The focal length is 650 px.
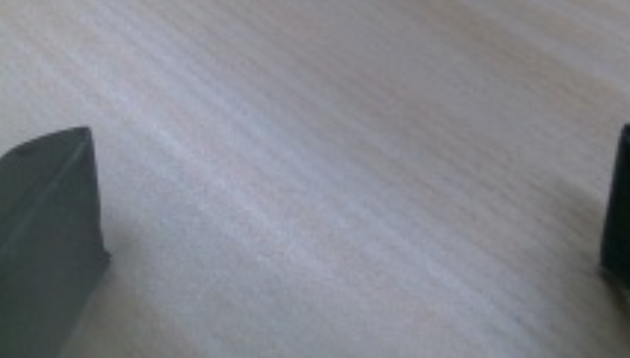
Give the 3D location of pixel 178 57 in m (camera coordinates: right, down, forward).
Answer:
(-0.032, -0.029, 0.149)

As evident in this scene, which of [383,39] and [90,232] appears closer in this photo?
[90,232]

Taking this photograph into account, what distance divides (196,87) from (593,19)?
0.094 meters

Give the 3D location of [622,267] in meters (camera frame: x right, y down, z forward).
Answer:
(0.047, 0.013, 0.101)

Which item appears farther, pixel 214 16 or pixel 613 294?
pixel 214 16

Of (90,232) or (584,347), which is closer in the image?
(90,232)

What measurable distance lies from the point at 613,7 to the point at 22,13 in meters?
0.144

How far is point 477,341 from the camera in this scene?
0.122 m

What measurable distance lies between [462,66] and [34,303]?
104 millimetres

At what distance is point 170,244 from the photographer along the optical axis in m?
0.131

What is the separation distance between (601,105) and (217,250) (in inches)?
3.47

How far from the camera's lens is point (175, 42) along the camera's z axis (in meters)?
0.150

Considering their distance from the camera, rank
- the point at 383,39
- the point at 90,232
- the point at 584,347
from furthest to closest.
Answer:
1. the point at 383,39
2. the point at 584,347
3. the point at 90,232

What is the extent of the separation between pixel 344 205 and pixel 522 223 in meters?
0.036

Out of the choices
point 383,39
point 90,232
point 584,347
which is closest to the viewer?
point 90,232

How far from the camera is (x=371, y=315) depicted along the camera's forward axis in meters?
0.124

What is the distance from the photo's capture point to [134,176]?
0.449ft

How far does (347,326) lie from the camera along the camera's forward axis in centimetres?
12.4

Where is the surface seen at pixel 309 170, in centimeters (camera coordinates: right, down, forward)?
(-0.1, -0.2, 13.7)

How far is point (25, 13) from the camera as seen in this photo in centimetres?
15.6

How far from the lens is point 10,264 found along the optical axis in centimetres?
7.0

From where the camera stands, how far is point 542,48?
147mm

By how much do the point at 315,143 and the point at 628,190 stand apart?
0.212 ft
